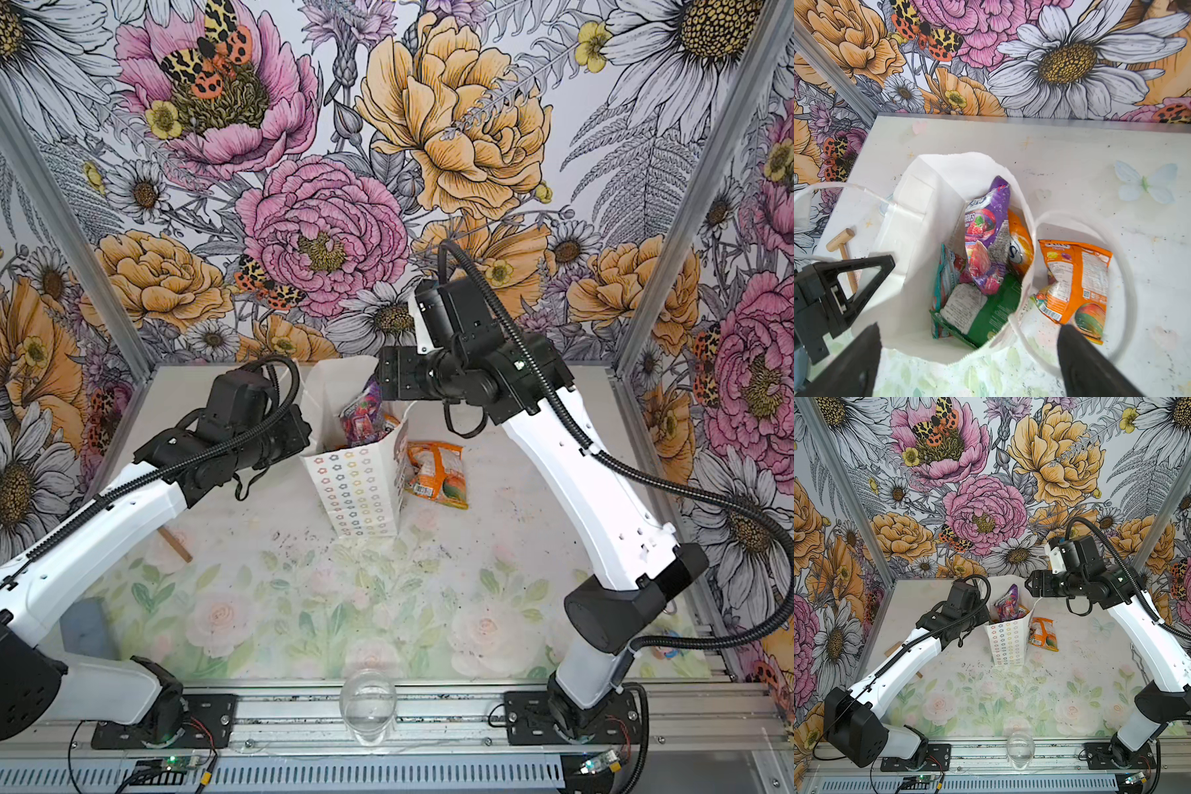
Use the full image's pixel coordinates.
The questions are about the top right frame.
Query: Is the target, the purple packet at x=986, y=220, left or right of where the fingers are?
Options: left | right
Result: right
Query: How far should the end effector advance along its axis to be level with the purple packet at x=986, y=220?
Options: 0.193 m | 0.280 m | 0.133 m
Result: 0.193 m
